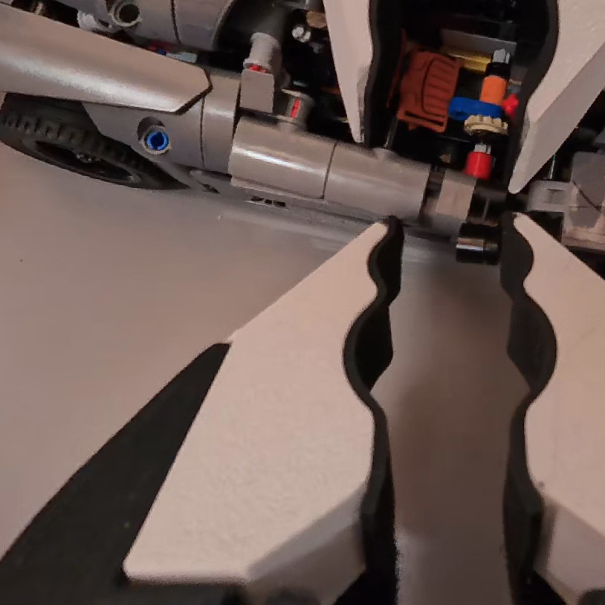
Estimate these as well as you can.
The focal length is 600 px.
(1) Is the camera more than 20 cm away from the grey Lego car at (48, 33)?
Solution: no
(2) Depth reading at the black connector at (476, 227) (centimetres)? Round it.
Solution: 14 cm
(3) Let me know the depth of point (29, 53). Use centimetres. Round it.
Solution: 15 cm
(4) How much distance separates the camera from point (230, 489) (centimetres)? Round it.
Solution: 8 cm
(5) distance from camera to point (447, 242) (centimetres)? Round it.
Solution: 18 cm
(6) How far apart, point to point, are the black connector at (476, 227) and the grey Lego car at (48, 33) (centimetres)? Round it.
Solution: 11 cm
